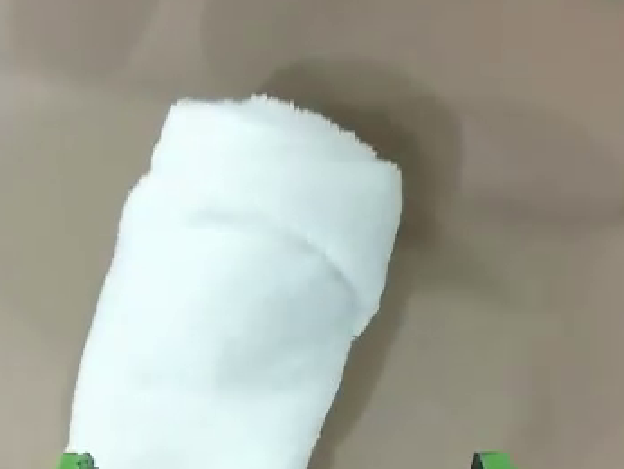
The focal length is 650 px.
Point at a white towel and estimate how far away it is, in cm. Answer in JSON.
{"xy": [219, 423], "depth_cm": 18.4}
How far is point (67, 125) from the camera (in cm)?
26.7
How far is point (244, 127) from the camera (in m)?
0.167
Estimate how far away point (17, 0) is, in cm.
26.7
